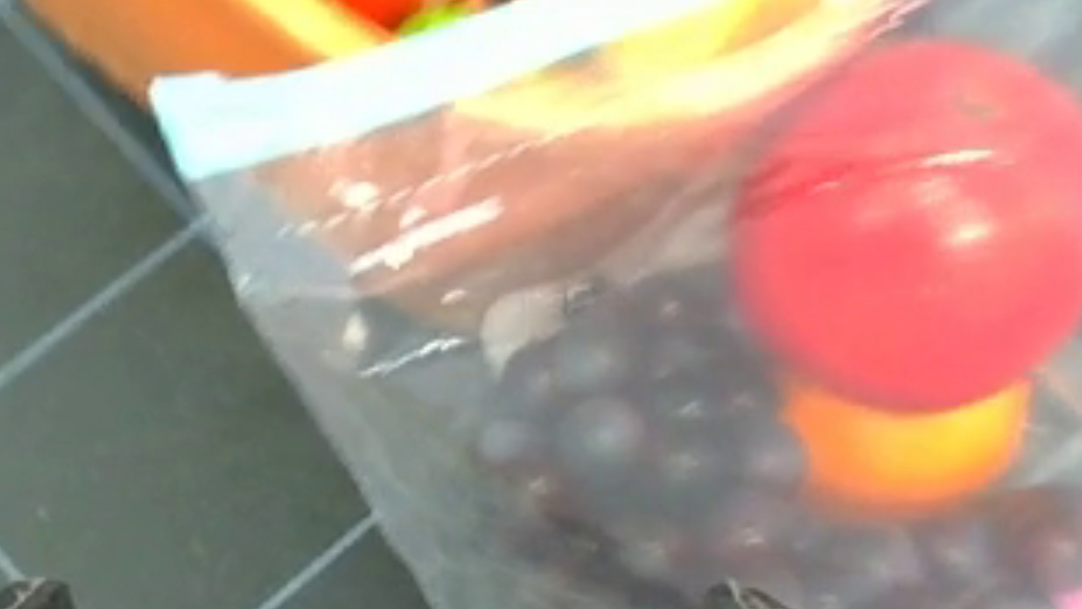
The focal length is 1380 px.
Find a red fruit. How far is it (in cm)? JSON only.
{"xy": [926, 225], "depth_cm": 27.0}
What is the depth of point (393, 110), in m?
0.233
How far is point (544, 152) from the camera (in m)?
0.240
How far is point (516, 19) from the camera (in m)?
0.238
